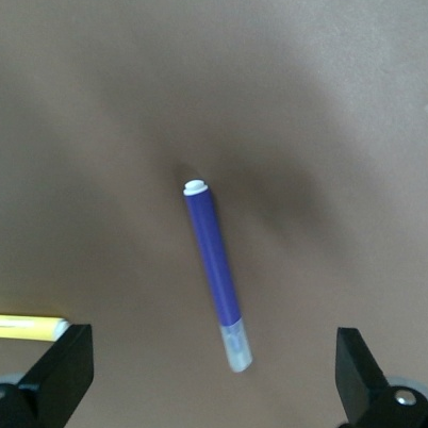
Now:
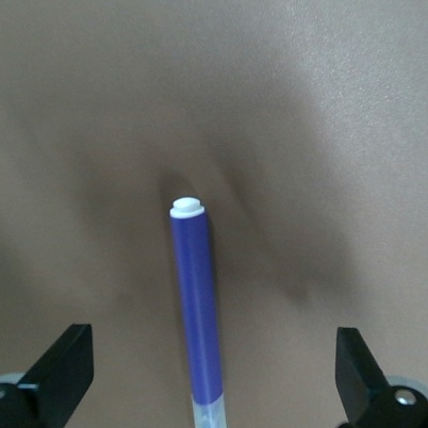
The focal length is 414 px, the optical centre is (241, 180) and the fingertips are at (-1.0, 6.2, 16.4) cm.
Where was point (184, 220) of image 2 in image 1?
[194, 196]
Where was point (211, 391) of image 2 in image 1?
[231, 315]
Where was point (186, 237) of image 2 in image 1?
[197, 209]
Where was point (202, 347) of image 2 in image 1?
[220, 283]
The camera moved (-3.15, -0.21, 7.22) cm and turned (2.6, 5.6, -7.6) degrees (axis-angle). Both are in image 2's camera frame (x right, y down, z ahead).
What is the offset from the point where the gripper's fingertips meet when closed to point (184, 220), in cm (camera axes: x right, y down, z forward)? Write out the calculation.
Same point in image 1: (194, 196)
Lens distortion: small
Without the rotation = (194, 196) rotated by (-2.6, -5.6, 7.6) degrees = (149, 206)
Disparity in x = 149 − 184 = -35 px
Pixels from centre = 149 − 241 = -92 px
Depth = (focal length × move right − pixels from centre × move ahead) / disparity = (414 × (-3.15) − (-92) × 7.22) / (-35) = (-1304.1 − (-664.24)) / (-35) = -639.86 / (-35) = 18.3 cm
Right of the camera = (x − centre x) × depth / focal length = (184 − 241) × 18.3 / 414 = -2.5 cm
Down from the camera = (y − centre y) × depth / focal length = (220 − 180) × 18.3 / 414 = 1.8 cm
From the fingertips = (right, down, depth) − fingertips = (-2.5, 1.8, 18.3) − (-1.0, 6.2, 16.4) = (-1.5, -4.4, 1.9) cm
Would the fingertips close on that exact spot? no
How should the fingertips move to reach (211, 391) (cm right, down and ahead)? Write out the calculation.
Same point in image 1: (231, 315)
Lens distortion: small
Without the rotation = (231, 315) rotated by (-2.6, -5.6, 7.6) degrees = (170, 332)
Disparity in y = 332 − 391 = -59 px
Pixels from centre = 332 − 180 = 152 px
Depth = (focal length × move down − pixels from centre × move ahead) / disparity = (414 × (-0.21) − 152 × 7.22) / (-59) = (-86.94 − 1097.44) / (-59) = -1184.38 / (-59) = 20.1 cm
Right of the camera = (x − centre x) × depth / focal length = (211 − 241) × 20.1 / 414 = -1.5 cm
Down from the camera = (y − centre y) × depth / focal length = (391 − 180) × 20.1 / 414 = 10.2 cm
From the fingertips = (right, down, depth) − fingertips = (-1.5, 10.2, 20.1) − (-1.0, 6.2, 16.4) = (-0.5, 4.0, 3.7) cm
Would the fingertips close on that exact spot? no
